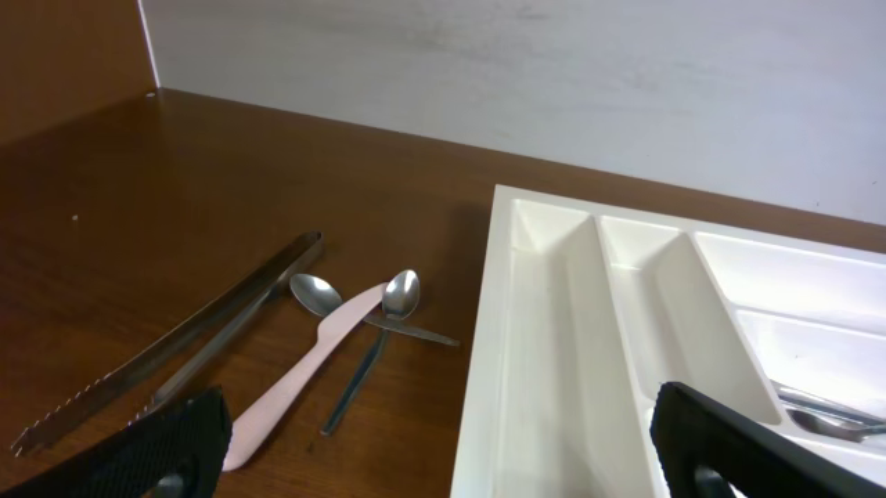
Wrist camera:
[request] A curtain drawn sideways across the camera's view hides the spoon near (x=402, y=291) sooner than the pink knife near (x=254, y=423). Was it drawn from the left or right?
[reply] Right.
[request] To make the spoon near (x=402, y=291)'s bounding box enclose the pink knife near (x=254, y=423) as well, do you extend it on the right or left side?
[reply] Left.
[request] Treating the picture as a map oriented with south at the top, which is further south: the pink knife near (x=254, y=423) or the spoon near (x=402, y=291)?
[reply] The spoon.
